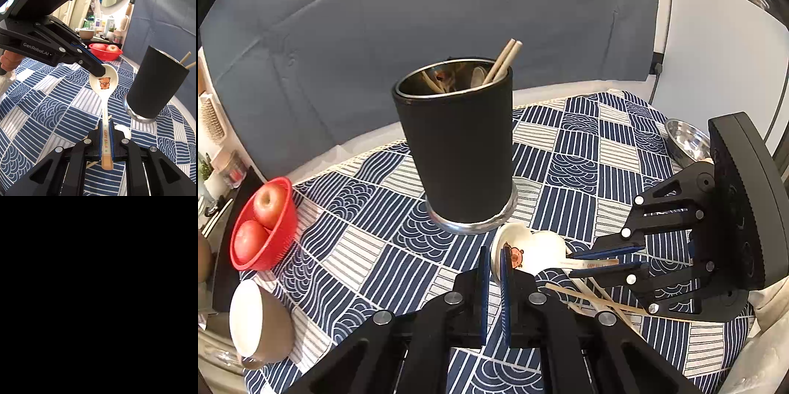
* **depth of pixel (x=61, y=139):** 150 millimeters.
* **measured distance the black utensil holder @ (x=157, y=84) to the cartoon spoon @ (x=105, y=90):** 100 millimeters.
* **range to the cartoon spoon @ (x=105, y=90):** 143 millimeters.
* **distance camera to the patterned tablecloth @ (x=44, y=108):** 189 millimeters.
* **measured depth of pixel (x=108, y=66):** 125 millimeters.
